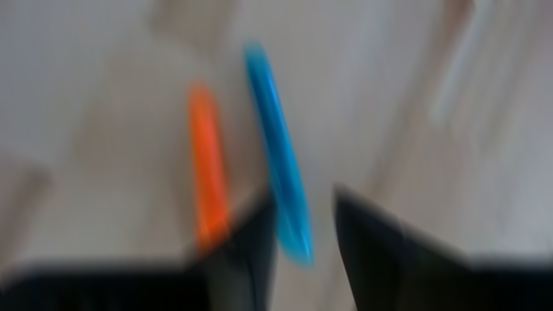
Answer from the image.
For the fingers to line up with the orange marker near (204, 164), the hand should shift 0.041 m to the left.
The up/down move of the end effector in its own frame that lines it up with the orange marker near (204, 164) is 0.013 m up.
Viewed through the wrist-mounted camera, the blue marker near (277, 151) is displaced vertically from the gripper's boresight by 0.018 m up.
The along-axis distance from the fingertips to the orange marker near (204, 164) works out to 0.008 m.
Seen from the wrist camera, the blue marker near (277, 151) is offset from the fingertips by 0.012 m to the left.
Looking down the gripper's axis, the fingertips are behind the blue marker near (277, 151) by 0.010 m.
